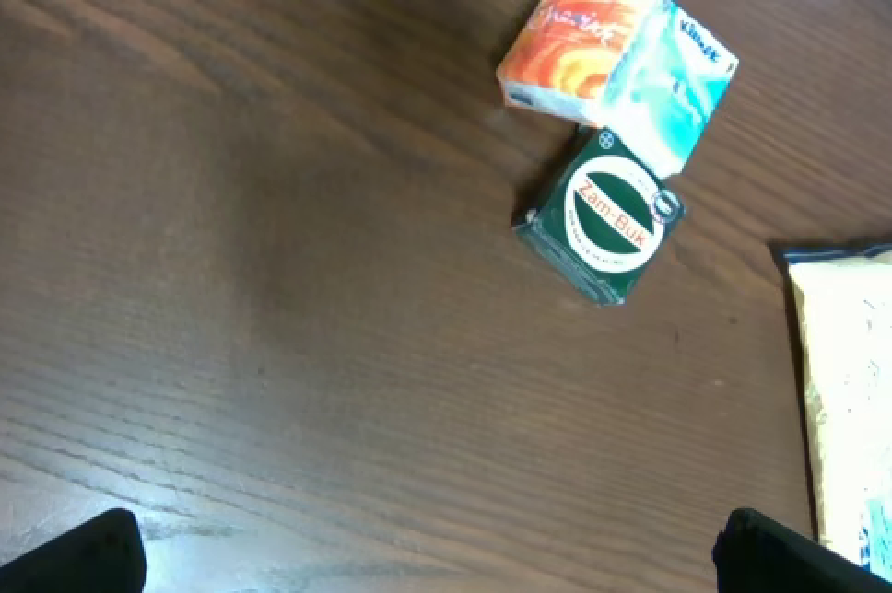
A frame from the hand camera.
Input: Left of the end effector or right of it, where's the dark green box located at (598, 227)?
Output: right
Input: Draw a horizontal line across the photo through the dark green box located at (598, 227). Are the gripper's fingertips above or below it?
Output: below
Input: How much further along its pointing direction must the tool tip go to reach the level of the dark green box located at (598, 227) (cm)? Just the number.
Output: 20.7
